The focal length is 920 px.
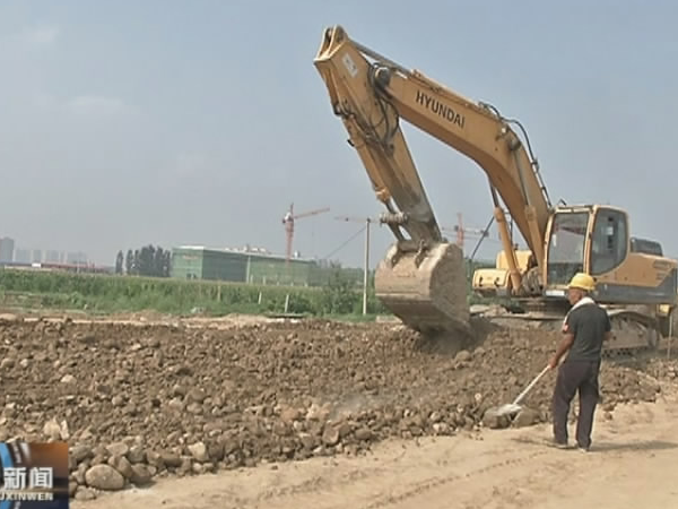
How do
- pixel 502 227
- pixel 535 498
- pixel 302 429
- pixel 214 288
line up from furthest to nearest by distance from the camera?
pixel 214 288 > pixel 502 227 > pixel 302 429 > pixel 535 498

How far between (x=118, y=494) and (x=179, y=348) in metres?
6.34

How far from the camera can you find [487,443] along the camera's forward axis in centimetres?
835

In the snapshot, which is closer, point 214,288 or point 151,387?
point 151,387

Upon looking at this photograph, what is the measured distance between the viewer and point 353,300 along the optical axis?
34.7 m

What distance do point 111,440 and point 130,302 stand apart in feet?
90.6

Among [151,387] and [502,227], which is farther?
[502,227]

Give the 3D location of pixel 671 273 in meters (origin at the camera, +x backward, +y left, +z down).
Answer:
(-16.24, -5.95, 0.33)

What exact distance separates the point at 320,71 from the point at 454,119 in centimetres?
273

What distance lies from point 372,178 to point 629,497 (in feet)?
20.0

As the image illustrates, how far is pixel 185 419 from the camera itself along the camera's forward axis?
8.11 metres

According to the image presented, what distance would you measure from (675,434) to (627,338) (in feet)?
17.4

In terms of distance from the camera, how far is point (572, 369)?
837 centimetres

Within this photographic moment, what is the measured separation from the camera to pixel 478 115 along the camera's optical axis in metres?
13.4

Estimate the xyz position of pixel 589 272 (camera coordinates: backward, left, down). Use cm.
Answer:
(-1405, -386, 27)

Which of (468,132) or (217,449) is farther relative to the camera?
(468,132)

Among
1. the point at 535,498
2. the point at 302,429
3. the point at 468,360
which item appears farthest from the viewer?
the point at 468,360

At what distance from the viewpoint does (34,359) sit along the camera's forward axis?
10.9 metres

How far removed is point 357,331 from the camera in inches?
631

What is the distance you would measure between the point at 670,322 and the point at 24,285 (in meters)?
33.8

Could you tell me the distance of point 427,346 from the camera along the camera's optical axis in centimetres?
1270

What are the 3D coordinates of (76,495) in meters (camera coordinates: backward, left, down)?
(-5.89, 1.66, 1.53)

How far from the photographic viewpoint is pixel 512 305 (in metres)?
14.9
